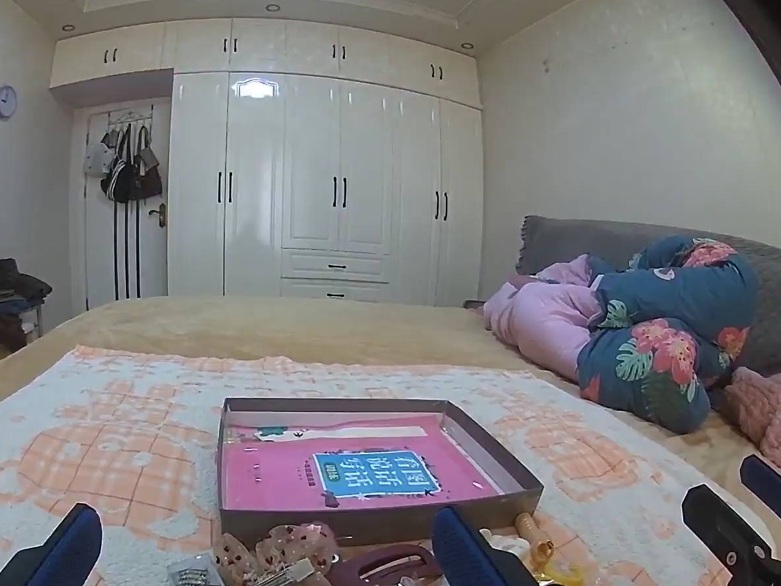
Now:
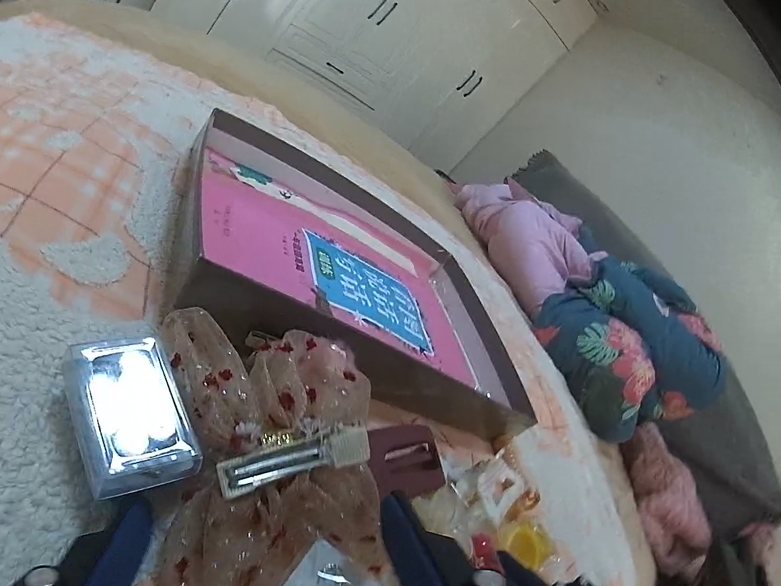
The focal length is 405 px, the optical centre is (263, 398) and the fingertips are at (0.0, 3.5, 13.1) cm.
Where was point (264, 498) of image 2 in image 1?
out of view
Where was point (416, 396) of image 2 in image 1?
[405, 529]
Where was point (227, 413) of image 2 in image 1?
[239, 573]
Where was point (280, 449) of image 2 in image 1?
[266, 580]
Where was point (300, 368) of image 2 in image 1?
[279, 543]
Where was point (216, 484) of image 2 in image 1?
out of view
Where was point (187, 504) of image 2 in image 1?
out of view
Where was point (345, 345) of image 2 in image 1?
[319, 522]
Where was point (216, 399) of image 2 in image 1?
[234, 569]
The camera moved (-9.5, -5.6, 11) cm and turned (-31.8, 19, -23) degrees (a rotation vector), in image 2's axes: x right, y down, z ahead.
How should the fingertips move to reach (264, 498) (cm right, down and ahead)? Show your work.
Same point in image 1: out of view, so can't triangulate
Depth: about 11.4 cm
Right of the camera = (x - centre x) * depth / focal length = (264 - 263) * 11.4 / 405 = 0.0 cm
Down from the camera = (y - centre y) * depth / focal length = (498 - 398) * 11.4 / 405 = 2.8 cm
From the fingertips = (right, down, depth) - fingertips = (0.0, 2.8, 11.4) - (0.0, 3.5, 13.1) = (0.0, -0.7, -1.7) cm
Would closing now pinch that exact spot? maybe
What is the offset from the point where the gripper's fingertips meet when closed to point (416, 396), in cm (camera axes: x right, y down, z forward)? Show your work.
Same point in image 1: (405, 529)
Lens distortion: significant, but it mostly cancels in the depth
With the camera's turn undone = (405, 529) rotated by (31.8, -19, 23) degrees = (250, 317)
Parallax in x = 250 - 416 = -166 px
Pixels from centre = 250 - 263 = -13 px
Depth = (focal length * move right - pixels from centre * move ahead) / parallax = (405 * (-9.5) - (-13) * 11) / (-166) = (-3847.5 - (-143)) / (-166) = -3704.5 / (-166) = 22.3 cm
Right of the camera: about 8.9 cm
Down from the camera: about -0.1 cm
From the fingertips = (right, down, depth) - fingertips = (8.9, -0.1, 22.3) - (0.0, 3.5, 13.1) = (8.9, -3.6, 9.2) cm
Would closing now pinch that exact spot? no
